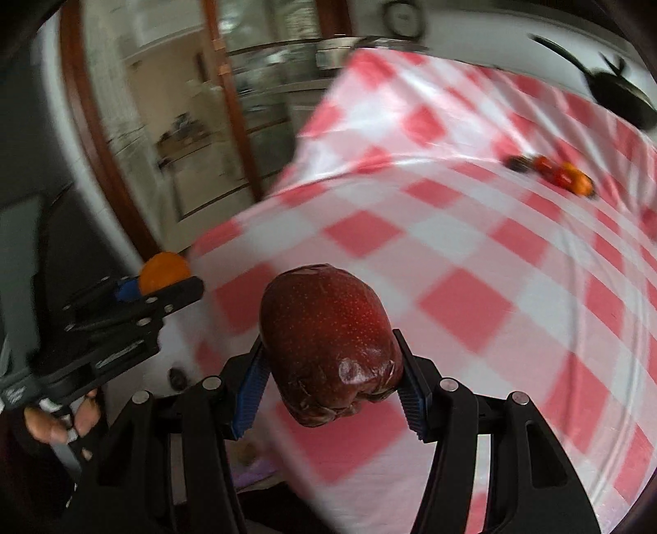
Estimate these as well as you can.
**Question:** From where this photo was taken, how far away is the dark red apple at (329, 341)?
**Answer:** 7.9 centimeters

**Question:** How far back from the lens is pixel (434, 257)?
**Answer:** 19.2 centimeters

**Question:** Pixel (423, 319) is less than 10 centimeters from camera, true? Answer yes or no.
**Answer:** No

